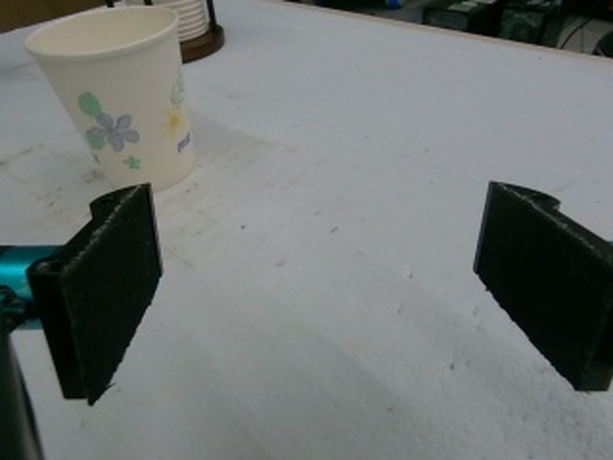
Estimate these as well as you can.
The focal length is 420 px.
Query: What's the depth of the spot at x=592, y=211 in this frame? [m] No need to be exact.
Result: 0.20 m
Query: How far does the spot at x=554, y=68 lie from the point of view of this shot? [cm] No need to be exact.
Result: 32 cm
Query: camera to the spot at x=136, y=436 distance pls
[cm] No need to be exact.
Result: 13 cm
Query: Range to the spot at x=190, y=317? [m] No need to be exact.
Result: 0.16 m
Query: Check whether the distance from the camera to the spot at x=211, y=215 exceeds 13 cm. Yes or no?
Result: yes
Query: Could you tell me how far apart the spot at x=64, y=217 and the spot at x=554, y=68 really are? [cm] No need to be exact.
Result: 35 cm
